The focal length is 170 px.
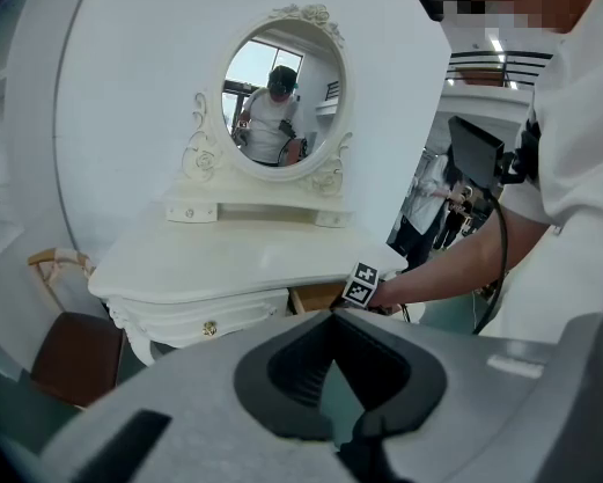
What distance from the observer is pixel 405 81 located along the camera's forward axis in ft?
1.870

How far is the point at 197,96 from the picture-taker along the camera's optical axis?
1.412 ft

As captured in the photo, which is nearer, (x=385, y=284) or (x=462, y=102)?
(x=385, y=284)

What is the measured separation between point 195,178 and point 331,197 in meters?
0.583

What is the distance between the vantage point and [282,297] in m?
0.454

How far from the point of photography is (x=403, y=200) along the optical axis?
1030 mm

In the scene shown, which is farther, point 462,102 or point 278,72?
point 462,102

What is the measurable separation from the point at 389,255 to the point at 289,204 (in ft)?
1.484

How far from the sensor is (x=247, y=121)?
1.846 ft

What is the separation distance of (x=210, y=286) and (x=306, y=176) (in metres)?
0.555

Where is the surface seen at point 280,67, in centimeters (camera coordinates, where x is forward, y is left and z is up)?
(47.9, 10.1, 64.2)

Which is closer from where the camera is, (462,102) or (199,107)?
(199,107)

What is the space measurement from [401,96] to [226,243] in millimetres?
1023

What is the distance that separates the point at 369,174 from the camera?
0.822 metres

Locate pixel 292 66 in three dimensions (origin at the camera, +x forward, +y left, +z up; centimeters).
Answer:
(48.4, 5.8, 65.7)

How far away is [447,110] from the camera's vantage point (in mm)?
1817

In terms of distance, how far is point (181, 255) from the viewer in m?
0.428
